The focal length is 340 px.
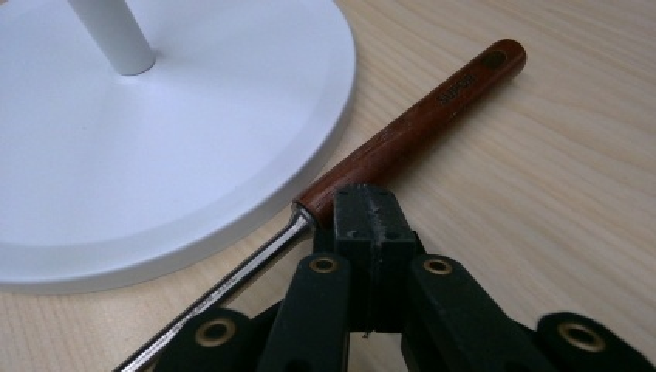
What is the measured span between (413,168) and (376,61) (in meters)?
0.066

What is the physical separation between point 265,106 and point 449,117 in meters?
0.075

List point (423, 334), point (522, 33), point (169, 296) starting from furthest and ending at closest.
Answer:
point (522, 33) > point (169, 296) > point (423, 334)

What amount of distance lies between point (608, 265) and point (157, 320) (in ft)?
0.495

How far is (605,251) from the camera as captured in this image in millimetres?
115

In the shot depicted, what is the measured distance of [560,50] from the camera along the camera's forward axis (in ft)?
0.555

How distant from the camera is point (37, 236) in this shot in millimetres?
114

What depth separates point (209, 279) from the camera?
4.51 inches

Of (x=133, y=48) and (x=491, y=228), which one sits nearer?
(x=491, y=228)

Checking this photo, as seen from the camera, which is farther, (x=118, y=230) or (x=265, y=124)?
(x=265, y=124)

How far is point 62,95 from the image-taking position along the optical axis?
0.492ft

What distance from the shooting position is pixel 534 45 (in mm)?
172

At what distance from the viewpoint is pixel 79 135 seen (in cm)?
13.7

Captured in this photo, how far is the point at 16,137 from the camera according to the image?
0.138m

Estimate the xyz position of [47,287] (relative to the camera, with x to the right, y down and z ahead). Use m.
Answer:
(-0.091, 0.033, 0.108)

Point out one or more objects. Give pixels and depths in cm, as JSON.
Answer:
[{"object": "handle", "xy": [433, 117], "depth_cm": 13.1}]

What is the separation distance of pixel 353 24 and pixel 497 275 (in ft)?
0.485

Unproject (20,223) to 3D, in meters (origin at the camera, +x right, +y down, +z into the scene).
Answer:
(-0.107, 0.013, 0.117)
